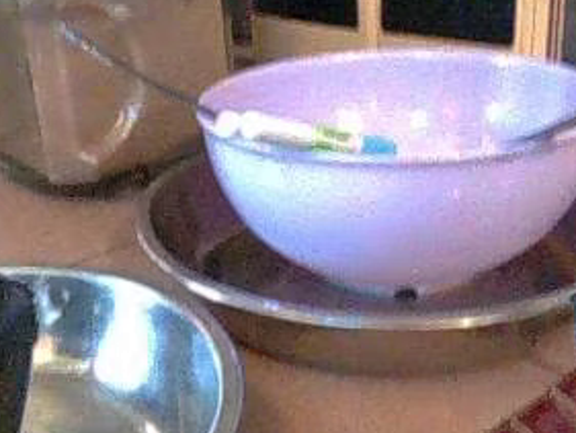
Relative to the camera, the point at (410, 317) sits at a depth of 222 millimetres.
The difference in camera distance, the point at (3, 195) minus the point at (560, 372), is 162 millimetres.
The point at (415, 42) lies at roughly 382 millimetres from the camera.
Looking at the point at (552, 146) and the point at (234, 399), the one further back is the point at (552, 146).
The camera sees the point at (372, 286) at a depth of 269 millimetres.
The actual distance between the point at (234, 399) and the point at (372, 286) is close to 90 millimetres.
